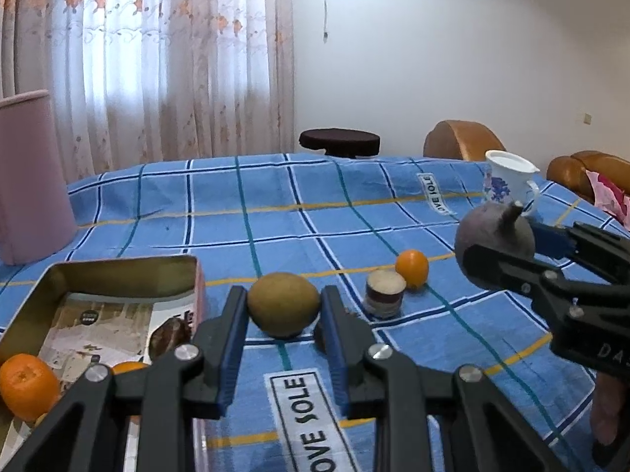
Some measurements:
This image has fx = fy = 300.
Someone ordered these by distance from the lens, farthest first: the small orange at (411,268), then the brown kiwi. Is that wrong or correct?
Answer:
correct
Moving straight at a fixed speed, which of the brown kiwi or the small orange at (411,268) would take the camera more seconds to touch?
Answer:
the small orange
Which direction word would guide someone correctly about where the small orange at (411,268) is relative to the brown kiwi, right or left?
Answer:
right
